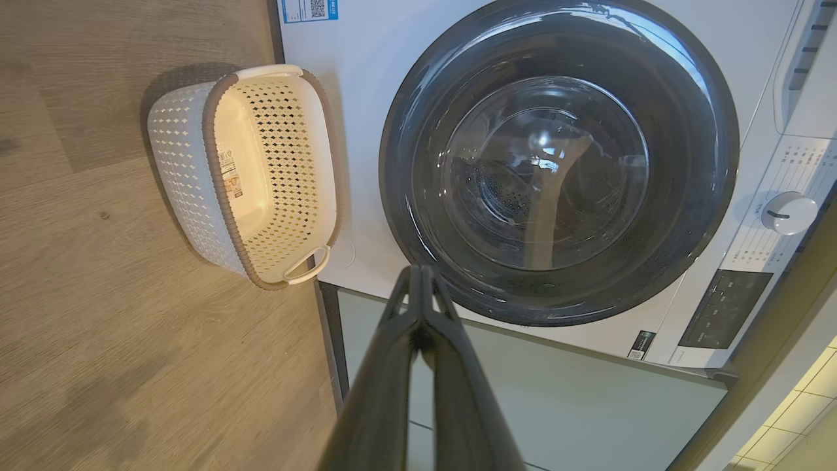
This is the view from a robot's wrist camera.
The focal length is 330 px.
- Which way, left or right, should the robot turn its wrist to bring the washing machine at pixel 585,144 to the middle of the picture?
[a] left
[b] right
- [b]
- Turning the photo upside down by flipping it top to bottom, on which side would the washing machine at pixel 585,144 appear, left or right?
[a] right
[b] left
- [a]
